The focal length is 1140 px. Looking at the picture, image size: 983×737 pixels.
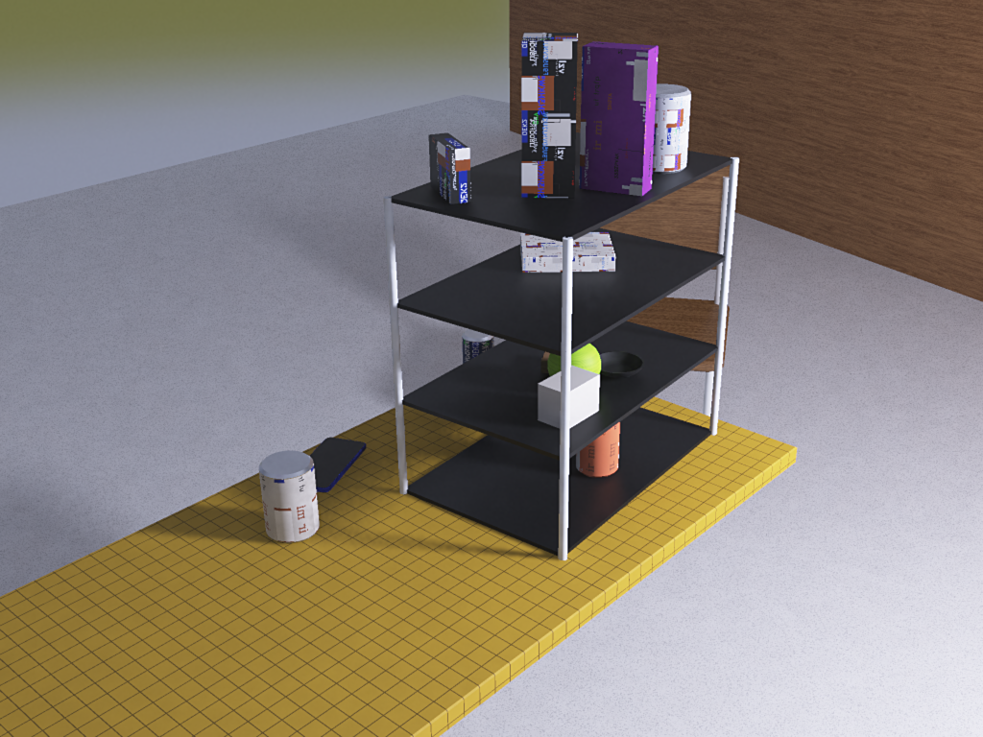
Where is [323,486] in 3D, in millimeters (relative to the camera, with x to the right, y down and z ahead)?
(-249, 175, 1698)

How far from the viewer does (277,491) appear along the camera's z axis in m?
1.538

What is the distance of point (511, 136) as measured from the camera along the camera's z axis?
22.194ft

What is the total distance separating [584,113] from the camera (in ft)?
4.843

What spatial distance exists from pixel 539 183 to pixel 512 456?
47.9cm

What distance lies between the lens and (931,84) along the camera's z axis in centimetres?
432.2

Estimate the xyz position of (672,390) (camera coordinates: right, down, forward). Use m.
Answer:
(0.590, 0.070, 3.722)

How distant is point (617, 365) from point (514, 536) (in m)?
0.314

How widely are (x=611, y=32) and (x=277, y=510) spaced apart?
4802 millimetres

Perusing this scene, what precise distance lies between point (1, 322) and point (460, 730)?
2812 mm

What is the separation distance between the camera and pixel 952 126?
4288 millimetres

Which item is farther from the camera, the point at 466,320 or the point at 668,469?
the point at 668,469

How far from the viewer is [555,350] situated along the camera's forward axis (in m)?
1.416

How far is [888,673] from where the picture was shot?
8.121 ft

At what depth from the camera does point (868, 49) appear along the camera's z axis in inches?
178.32

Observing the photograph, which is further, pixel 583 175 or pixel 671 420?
pixel 671 420

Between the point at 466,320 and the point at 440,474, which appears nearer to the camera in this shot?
the point at 466,320
